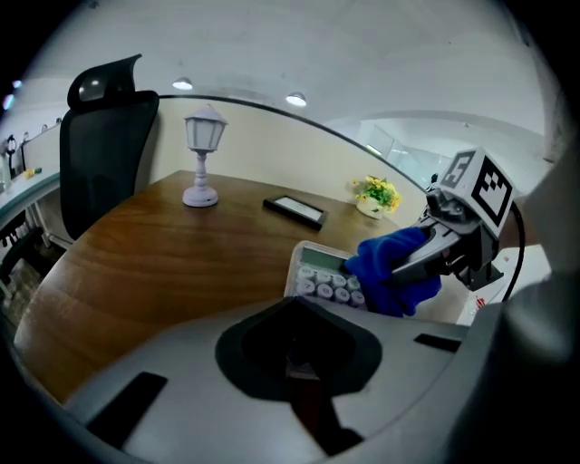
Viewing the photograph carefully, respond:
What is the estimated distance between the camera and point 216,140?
0.210 metres

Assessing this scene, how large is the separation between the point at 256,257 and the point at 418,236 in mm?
225

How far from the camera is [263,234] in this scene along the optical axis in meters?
0.233

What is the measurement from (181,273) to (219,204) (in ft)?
0.611

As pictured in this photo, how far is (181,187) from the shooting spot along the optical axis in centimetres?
29.4

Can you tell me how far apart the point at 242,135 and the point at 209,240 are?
417mm

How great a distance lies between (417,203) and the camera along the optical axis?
0.792 meters

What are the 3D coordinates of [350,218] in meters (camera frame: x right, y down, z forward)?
(0.203, -0.041, 0.449)

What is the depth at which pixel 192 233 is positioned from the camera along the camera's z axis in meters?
0.181

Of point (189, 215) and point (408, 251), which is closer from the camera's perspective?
point (408, 251)

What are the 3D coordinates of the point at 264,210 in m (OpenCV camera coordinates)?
(-0.063, -0.046, 0.309)

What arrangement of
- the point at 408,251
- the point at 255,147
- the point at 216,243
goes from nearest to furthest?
the point at 408,251, the point at 216,243, the point at 255,147

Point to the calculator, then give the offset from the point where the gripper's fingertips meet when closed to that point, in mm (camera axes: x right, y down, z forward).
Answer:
[319, 272], offset (23, -7, 37)

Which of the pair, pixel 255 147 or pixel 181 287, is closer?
pixel 181 287

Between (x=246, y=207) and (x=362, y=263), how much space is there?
254 mm

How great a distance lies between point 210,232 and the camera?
0.643ft

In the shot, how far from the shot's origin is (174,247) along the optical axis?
148 millimetres

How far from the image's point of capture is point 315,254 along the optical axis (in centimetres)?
17.9
